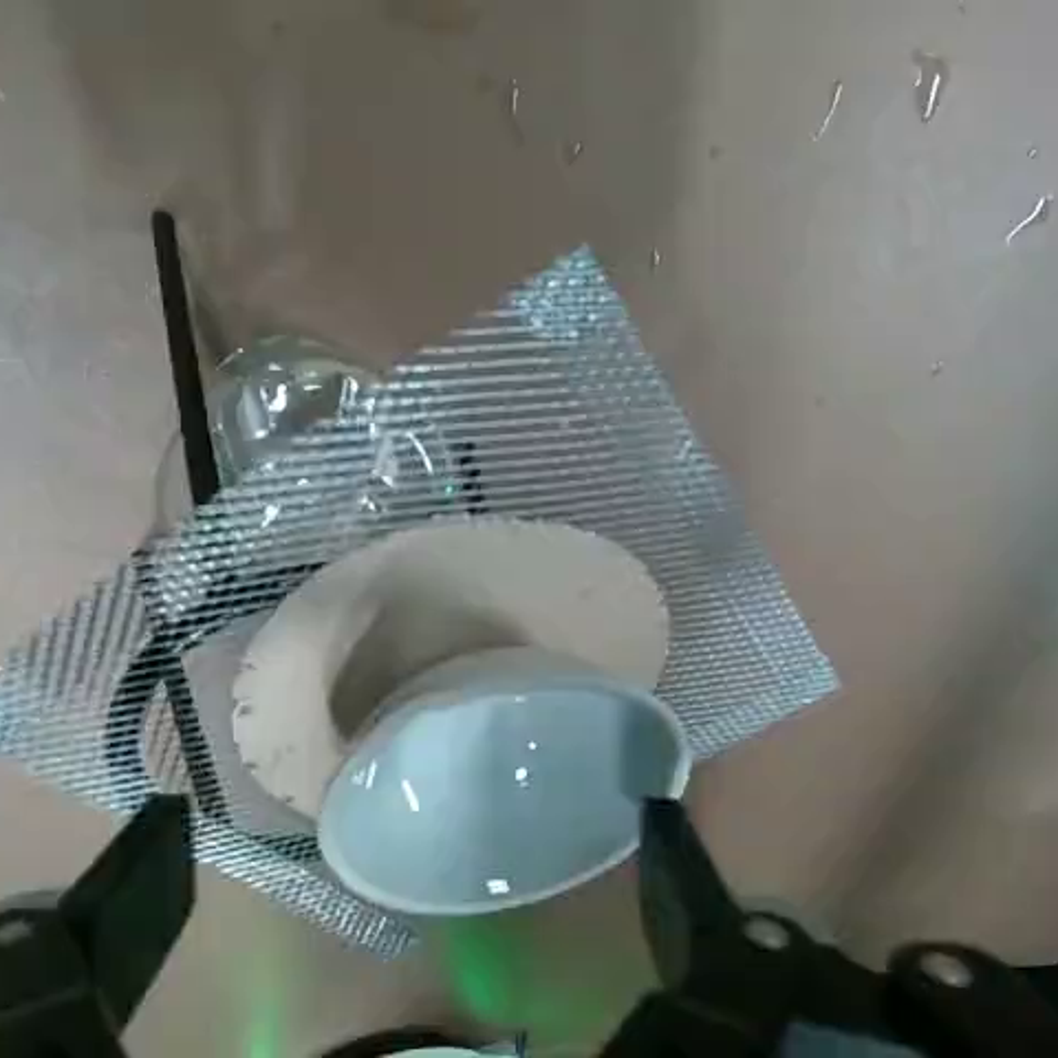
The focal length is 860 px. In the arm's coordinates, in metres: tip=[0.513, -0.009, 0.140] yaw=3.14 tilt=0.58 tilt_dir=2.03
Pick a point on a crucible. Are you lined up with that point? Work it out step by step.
Crucible: at (497, 794)
Going straight down, the gripper lands at: (421, 818)
Error right in the picture ~ 0.012 m
Error up in the picture ~ 0.011 m
Picture right, in the arm's axes = (cos(yaw), sin(yaw)) = (cos(3.14), sin(3.14)) = (-1.000, 0.002)
Picture up, in the arm's axes = (-sin(yaw), cos(yaw)) = (-0.002, -1.000)
Move = error right * picture right + error up * picture up = 0.012 * (-1.000, 0.002) + 0.011 * (-0.002, -1.000) = (-0.012, -0.011) m
Target = tip + move = (0.513, -0.009) + (-0.012, -0.011) = (0.501, -0.020) m
Length of the move = sqrt((-0.012)**2 + (-0.011)**2) = 0.016 m
Lined up (within 0.02 m)? 0.016 < 0.02, so yes
